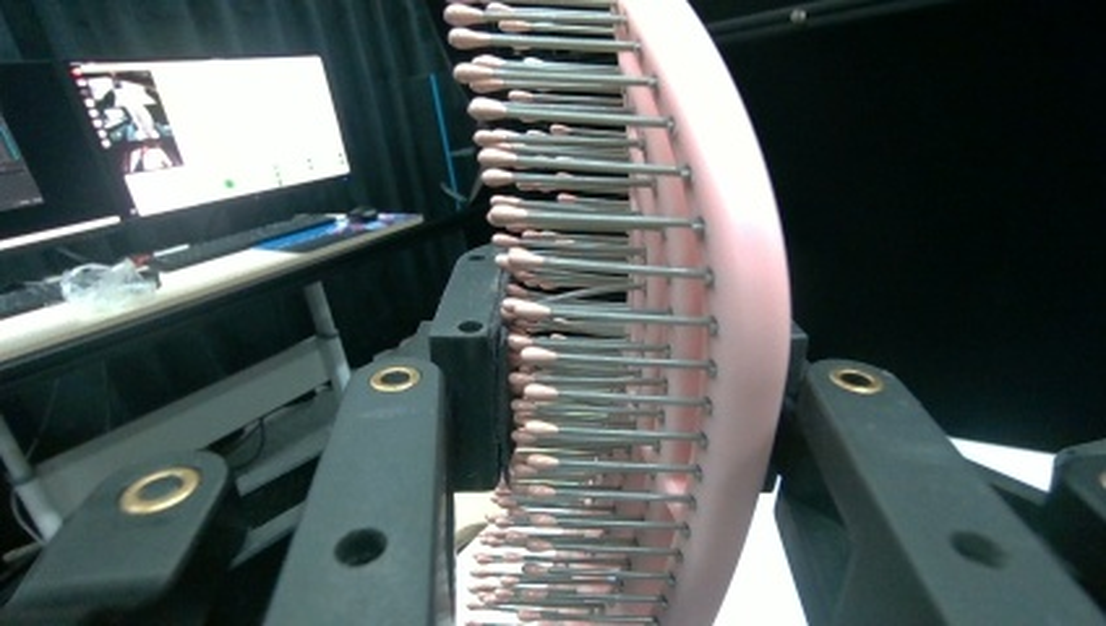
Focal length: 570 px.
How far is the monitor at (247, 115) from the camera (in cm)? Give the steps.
Physical span ≈ 59.4 cm
Endpoints: (96, 142), (332, 100)
Span in the image = √((332 − 96)² + (142 − 100)²) = 240 px
Depth = focal length × physical span ÷ span in the image = 570 × 59.4 ÷ 240 = 141.1 cm
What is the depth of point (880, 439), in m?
0.07
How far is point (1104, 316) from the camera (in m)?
0.85
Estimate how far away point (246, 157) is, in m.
1.51
